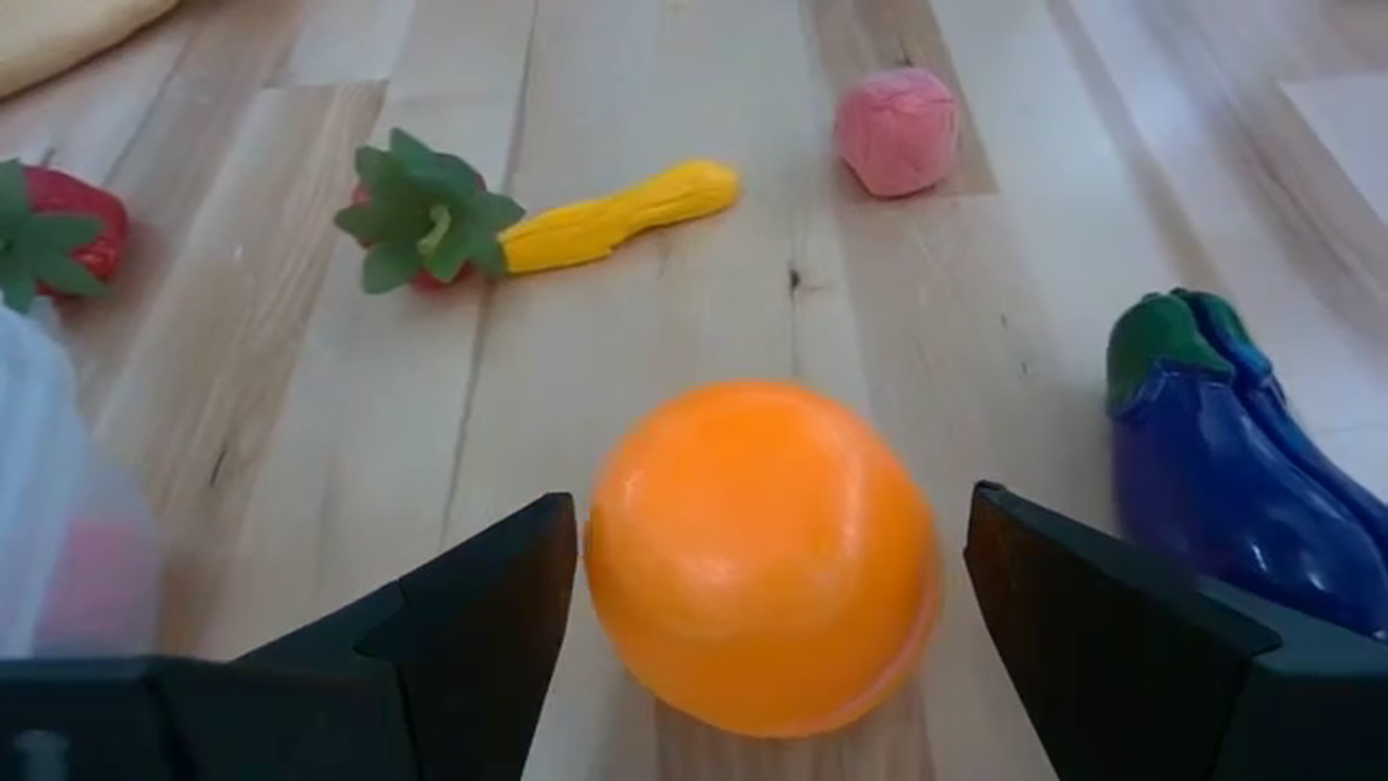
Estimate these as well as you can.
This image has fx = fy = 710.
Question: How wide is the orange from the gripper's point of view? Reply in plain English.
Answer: The orange: about 1.9 inches.

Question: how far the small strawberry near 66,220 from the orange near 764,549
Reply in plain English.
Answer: Somewhere around 7.5 inches.

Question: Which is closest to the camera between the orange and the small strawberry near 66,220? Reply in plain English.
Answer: I'd say the orange.

